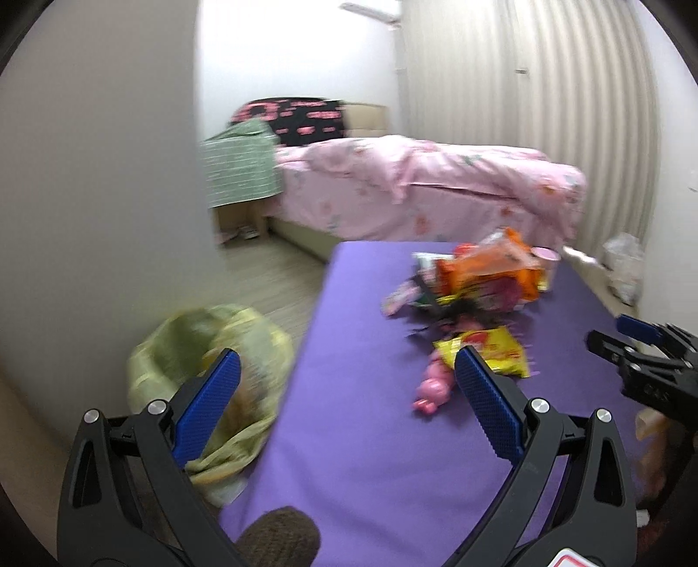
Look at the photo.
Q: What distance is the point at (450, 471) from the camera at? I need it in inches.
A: Approx. 7.1in.
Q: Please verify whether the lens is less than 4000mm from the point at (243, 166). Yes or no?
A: Yes.
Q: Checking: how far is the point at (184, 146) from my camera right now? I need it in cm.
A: Approx. 29.5cm.
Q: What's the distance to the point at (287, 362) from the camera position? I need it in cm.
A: Approx. 32.6cm.
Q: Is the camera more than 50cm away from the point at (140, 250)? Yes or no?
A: No.
